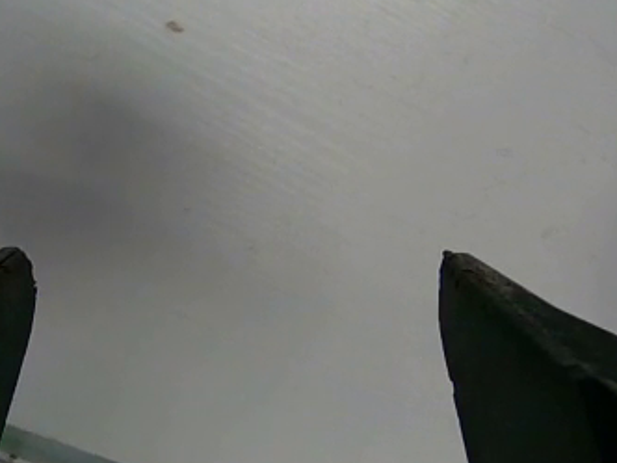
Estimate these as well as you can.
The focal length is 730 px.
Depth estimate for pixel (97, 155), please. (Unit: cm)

Around 30.5 cm

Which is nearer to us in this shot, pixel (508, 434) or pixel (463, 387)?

Pixel (508, 434)

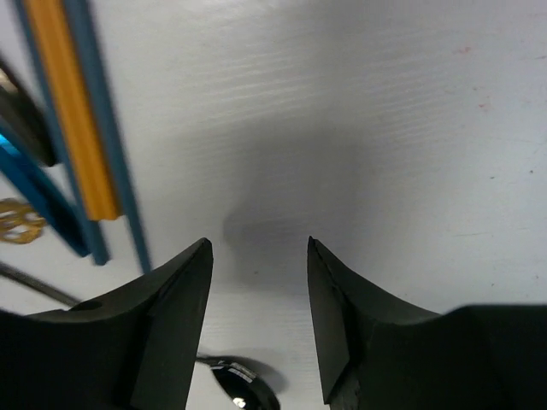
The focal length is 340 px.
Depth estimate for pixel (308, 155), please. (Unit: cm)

Around 13.8 cm

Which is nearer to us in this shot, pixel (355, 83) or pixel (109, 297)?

Pixel (109, 297)

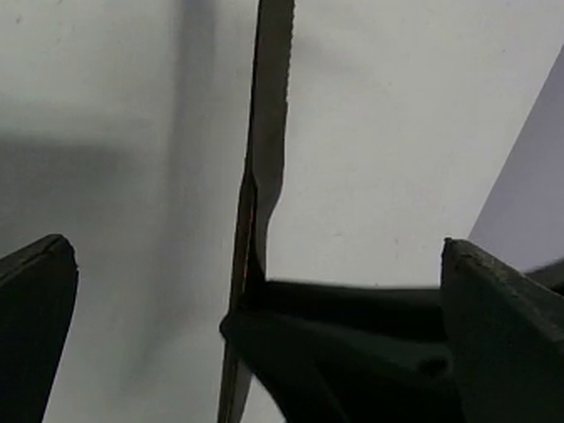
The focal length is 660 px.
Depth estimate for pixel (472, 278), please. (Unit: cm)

Around 12.4 cm

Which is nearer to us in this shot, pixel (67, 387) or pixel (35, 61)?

Pixel (35, 61)

